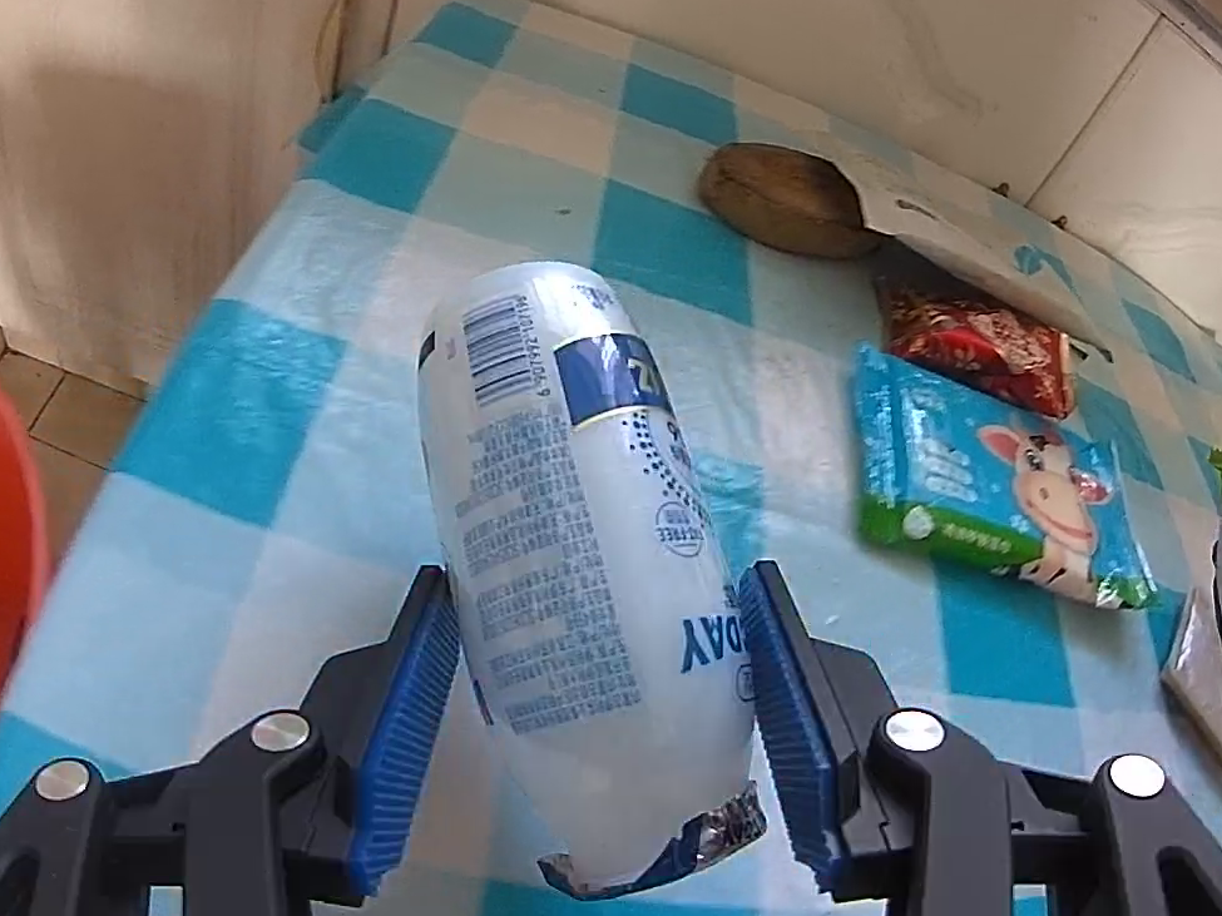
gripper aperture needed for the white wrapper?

39 mm

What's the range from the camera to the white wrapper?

99 mm

